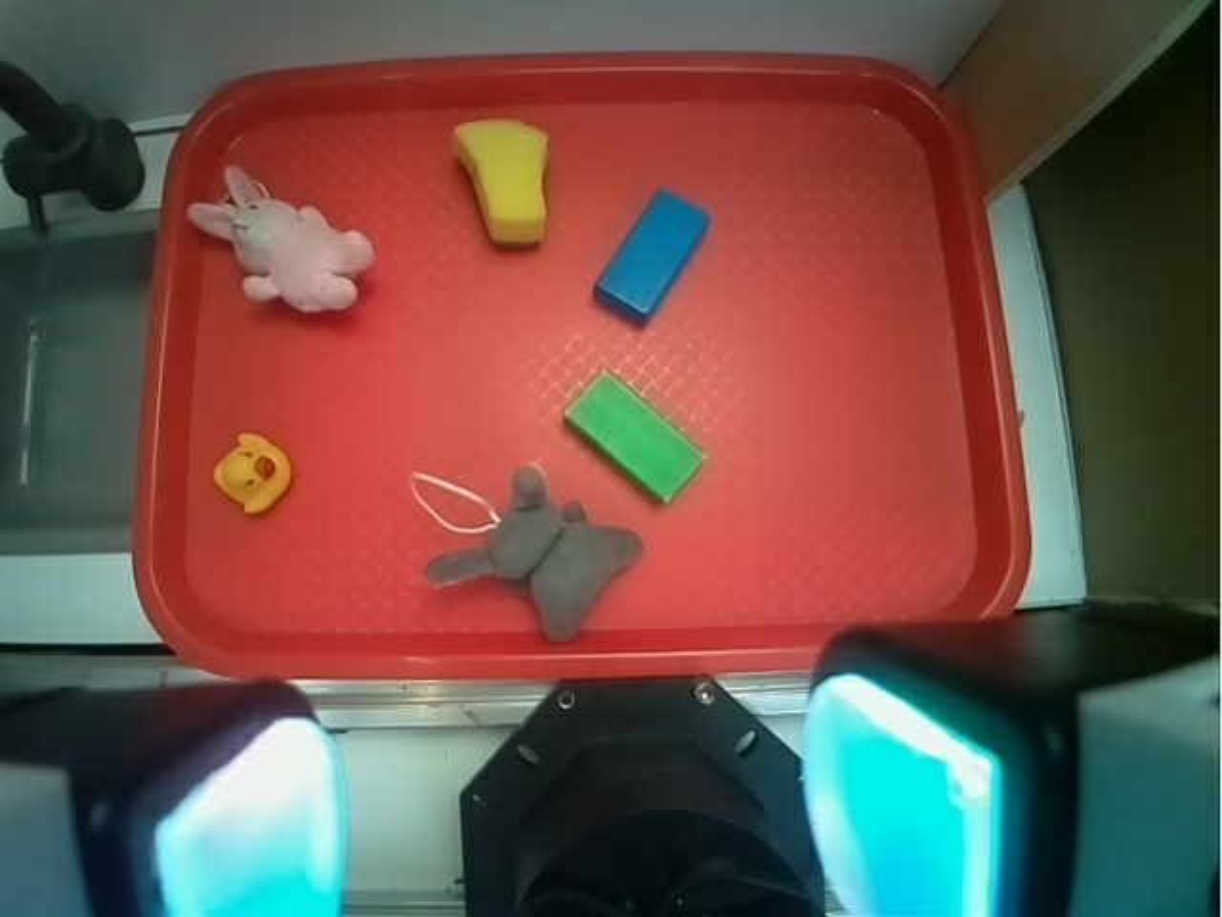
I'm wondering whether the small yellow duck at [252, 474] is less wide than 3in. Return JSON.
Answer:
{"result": true}
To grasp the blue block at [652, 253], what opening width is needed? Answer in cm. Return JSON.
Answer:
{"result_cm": 3.0}
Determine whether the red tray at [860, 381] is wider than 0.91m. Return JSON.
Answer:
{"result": false}
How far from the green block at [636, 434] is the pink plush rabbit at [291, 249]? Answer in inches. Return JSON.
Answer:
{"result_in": 6.9}
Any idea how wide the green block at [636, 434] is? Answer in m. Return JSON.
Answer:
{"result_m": 0.030}
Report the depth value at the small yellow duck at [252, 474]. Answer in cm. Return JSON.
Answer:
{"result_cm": 28.2}
